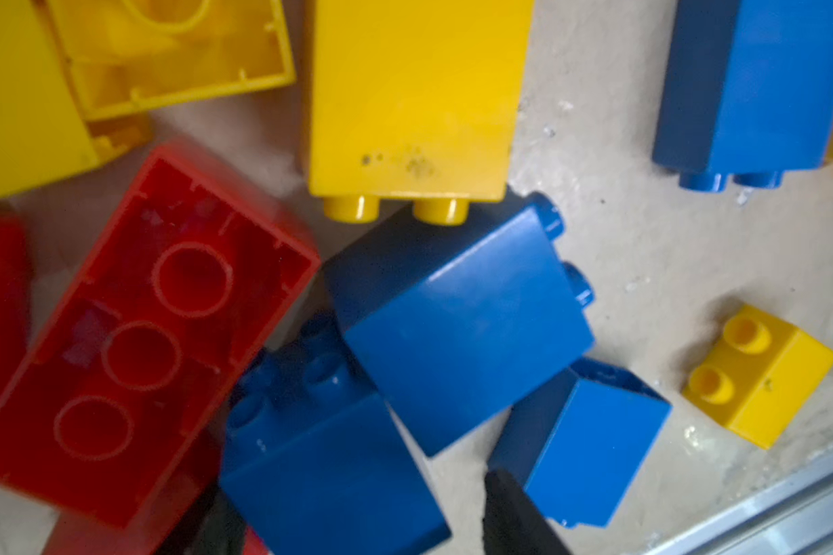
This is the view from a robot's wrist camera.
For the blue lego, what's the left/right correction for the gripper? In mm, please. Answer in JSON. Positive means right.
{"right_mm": -6}

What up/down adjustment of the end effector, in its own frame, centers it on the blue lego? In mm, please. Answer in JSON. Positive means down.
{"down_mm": -8}

